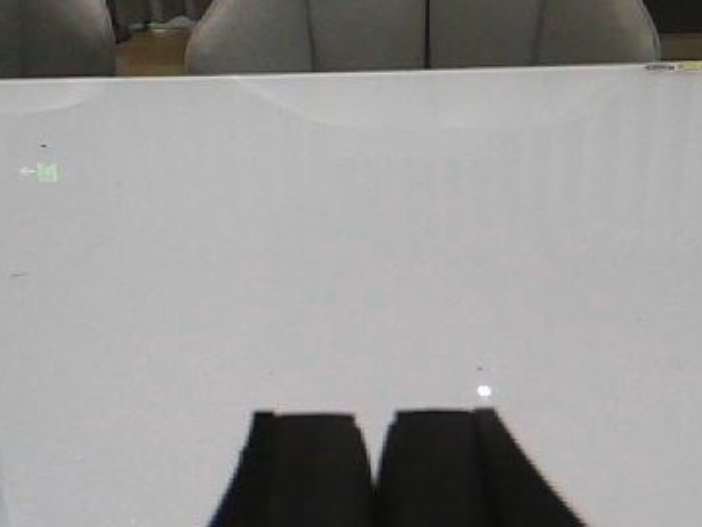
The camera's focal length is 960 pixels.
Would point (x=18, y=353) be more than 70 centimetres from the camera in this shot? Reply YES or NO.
NO

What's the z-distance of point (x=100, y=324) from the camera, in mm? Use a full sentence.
In this image, the depth of point (x=100, y=324) is roughly 508 millimetres.

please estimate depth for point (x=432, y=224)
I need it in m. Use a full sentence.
Point (x=432, y=224) lies at roughly 0.595 metres from the camera.

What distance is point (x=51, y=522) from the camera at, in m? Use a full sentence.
Point (x=51, y=522) has a depth from the camera of 0.381 metres.

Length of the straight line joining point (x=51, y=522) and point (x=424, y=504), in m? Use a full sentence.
Taking depth into account, point (x=51, y=522) and point (x=424, y=504) are 0.314 metres apart.

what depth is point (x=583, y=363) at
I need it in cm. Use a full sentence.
From where the picture was taken, point (x=583, y=363) is about 45.8 centimetres away.

